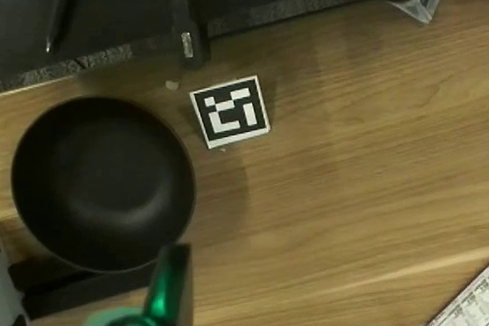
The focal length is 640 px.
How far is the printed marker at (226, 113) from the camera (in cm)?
63.1
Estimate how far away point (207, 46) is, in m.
0.587
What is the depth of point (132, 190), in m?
0.666
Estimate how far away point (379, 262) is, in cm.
69.4
